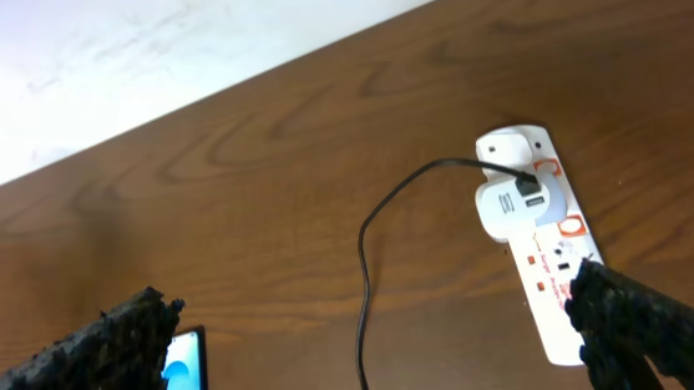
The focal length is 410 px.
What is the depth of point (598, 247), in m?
0.35
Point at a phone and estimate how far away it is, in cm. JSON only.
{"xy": [181, 364], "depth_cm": 46.5}
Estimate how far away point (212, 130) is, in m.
0.59
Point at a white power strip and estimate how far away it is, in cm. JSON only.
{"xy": [536, 221], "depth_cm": 32.4}
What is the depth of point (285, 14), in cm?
49.5
